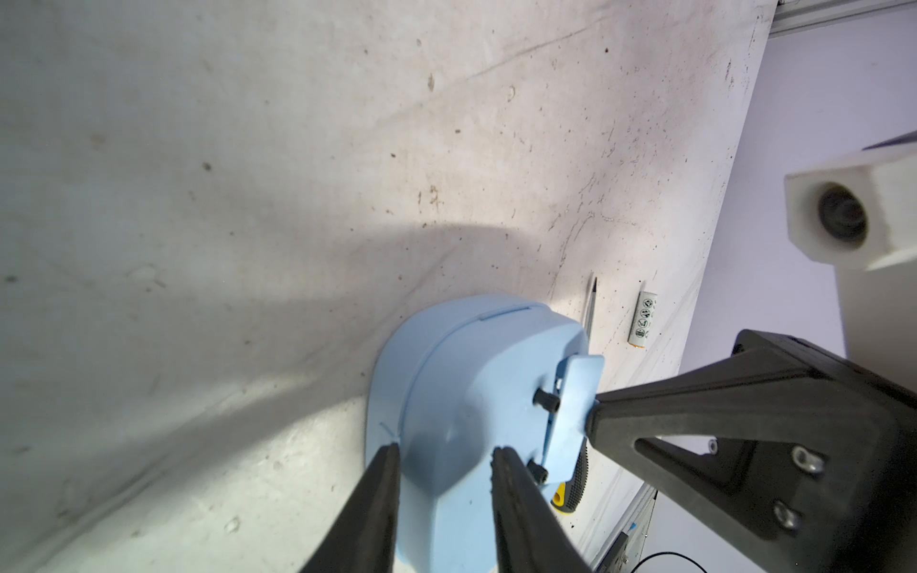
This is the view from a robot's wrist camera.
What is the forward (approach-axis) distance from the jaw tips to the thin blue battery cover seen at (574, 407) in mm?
32
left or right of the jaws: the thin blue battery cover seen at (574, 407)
right
